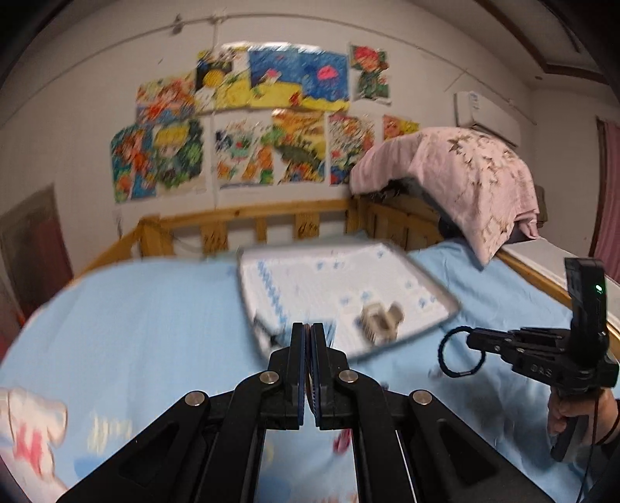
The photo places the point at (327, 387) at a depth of 0.07 meters.
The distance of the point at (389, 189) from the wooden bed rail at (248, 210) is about 0.62 meters.
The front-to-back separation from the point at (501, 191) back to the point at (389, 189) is 0.46 meters.
